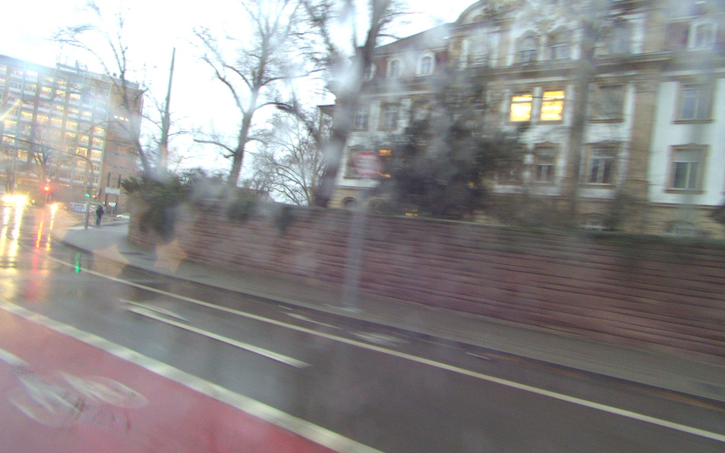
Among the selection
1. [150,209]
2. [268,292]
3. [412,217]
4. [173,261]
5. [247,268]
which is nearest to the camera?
[268,292]

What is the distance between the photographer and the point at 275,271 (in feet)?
46.9

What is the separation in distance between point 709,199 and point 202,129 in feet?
109

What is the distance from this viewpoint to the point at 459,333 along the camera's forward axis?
8760 mm

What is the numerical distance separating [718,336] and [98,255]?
726 inches

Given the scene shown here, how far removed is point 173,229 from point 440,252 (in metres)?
12.0

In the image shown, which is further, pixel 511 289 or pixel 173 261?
pixel 173 261

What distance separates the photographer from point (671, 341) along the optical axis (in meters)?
8.68

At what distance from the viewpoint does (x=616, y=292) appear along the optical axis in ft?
30.3

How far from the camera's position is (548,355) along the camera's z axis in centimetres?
757

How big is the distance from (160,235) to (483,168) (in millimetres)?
13643

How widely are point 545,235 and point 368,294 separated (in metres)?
5.05

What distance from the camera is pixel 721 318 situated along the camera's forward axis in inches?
327

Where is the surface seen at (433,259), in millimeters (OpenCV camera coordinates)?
(1928, 868, 11499)

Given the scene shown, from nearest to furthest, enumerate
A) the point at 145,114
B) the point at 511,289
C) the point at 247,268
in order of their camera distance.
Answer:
the point at 511,289 → the point at 247,268 → the point at 145,114

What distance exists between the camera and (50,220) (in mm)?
70969

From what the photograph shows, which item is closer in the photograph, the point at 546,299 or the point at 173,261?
the point at 546,299

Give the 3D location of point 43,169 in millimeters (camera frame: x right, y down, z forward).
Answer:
(-51188, -8742, 70322)

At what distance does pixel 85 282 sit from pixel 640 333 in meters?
12.3

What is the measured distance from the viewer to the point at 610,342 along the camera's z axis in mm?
9198

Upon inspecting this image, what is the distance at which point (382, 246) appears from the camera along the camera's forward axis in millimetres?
12281

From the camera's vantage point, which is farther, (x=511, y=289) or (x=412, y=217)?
(x=412, y=217)

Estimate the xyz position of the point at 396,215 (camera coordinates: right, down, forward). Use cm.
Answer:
(98, -31, 1224)
